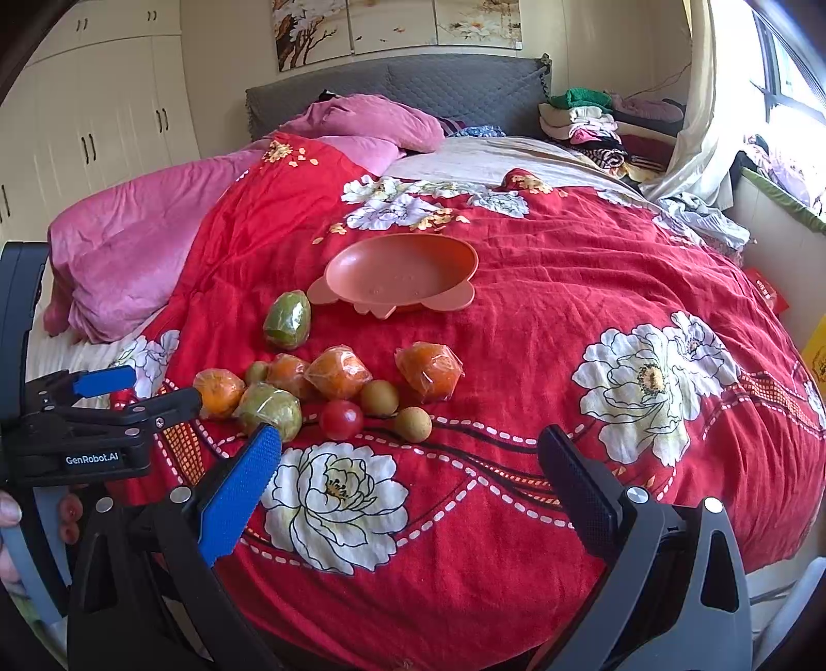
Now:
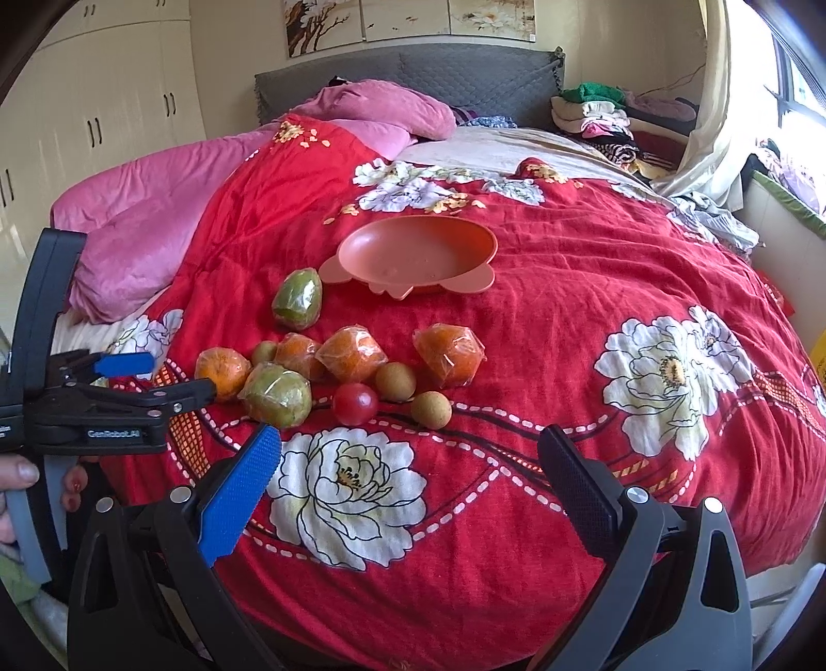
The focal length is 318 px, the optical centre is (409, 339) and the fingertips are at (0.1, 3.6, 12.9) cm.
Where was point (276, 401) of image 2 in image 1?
[268, 418]
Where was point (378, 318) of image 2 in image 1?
[364, 337]
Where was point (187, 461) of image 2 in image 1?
[187, 476]
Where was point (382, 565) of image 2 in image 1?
[368, 570]
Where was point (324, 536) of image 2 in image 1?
[315, 543]
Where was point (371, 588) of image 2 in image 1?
[360, 592]
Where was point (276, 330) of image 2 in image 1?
[268, 350]
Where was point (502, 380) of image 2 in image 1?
[480, 394]
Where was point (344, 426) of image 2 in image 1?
[332, 441]
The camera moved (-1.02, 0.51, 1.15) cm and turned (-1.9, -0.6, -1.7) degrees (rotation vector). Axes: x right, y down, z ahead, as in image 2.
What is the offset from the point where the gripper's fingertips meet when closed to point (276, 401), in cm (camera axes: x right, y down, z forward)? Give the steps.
Same point in image 1: (268, 418)
Lens distortion: small
Without the rotation = (268, 418) rotated by (1.9, 0.6, 1.7) degrees = (271, 402)
Disparity in x = 271 - 276 = -5 px, too small to triangulate
Estimated depth ≈ 17.9 cm
Right of the camera ≈ -8.1 cm
Down from the camera ≈ 3.7 cm
From the fingertips = (right, down, depth) - fingertips = (-8.1, 3.7, 17.9) - (0.1, 3.6, 12.9) = (-8.2, 0.1, 5.0) cm
Would closing now pinch that exact spot? no
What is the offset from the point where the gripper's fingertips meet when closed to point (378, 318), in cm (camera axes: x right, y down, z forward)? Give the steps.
Same point in image 1: (364, 337)
Lens distortion: too large to triangulate
Estimated depth ≈ 25.2 cm
Right of the camera = (x - centre x) * depth / focal length = (378 - 409) * 25.2 / 318 = -2.5 cm
Down from the camera = (y - centre y) * depth / focal length = (318 - 339) * 25.2 / 318 = -1.7 cm
From the fingertips = (right, down, depth) - fingertips = (-2.5, -1.7, 25.2) - (0.1, 3.6, 12.9) = (-2.6, -5.3, 12.3) cm
Would closing now pinch that exact spot? no
